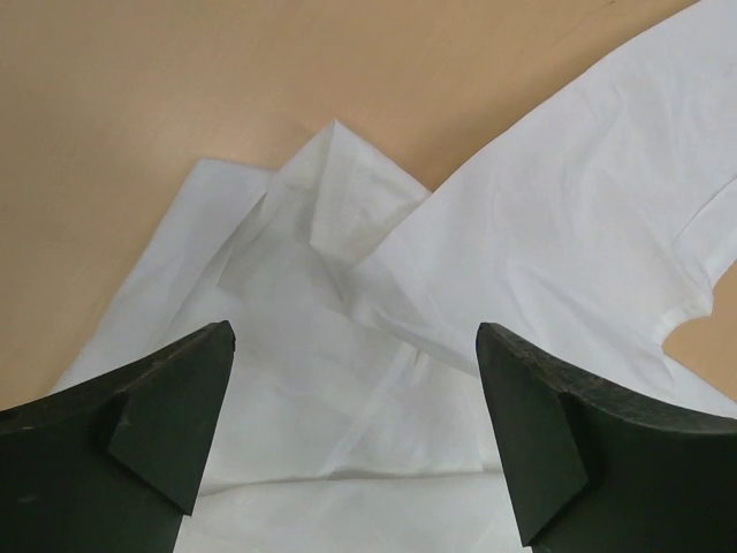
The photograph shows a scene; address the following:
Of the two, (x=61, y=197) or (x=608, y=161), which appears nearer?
(x=61, y=197)

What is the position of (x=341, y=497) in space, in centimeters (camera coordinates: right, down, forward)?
(-1.6, 11.3, 23.8)

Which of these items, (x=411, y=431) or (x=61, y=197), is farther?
(x=411, y=431)

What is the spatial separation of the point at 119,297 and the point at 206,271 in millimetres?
42

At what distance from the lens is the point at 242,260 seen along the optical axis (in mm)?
225

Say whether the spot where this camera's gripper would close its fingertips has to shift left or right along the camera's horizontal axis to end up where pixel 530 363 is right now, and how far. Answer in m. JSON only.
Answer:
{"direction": "right", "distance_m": 0.043}

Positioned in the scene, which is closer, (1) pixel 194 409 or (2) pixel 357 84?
(1) pixel 194 409

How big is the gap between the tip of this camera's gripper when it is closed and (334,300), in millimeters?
86

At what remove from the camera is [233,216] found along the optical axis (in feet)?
0.73

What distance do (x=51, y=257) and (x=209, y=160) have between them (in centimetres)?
8.6

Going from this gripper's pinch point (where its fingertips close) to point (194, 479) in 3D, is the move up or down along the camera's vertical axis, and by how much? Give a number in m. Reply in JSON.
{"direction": "down", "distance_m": 0.036}

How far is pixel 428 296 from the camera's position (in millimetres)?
239

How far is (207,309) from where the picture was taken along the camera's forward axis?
0.22 m

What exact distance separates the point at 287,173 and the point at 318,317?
2.93 inches

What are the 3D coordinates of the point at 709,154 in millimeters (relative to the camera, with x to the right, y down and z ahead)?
(208, -79, 274)

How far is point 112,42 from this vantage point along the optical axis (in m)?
0.20

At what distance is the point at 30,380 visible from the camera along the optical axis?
0.21m

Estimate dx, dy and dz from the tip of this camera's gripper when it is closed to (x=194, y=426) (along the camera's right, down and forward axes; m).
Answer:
(-0.041, 0.022, -0.031)

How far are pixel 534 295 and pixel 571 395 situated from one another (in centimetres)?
17.7

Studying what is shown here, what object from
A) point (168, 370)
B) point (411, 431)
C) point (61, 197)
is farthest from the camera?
point (411, 431)

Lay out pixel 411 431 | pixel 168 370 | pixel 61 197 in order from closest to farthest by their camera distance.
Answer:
1. pixel 168 370
2. pixel 61 197
3. pixel 411 431

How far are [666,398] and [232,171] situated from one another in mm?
285

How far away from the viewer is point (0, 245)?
204 mm

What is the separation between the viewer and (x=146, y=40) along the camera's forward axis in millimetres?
208

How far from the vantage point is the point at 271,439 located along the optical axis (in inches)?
8.96

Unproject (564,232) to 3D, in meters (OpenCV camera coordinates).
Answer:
(0.110, -0.029, 0.256)

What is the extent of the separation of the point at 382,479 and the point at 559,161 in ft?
0.66
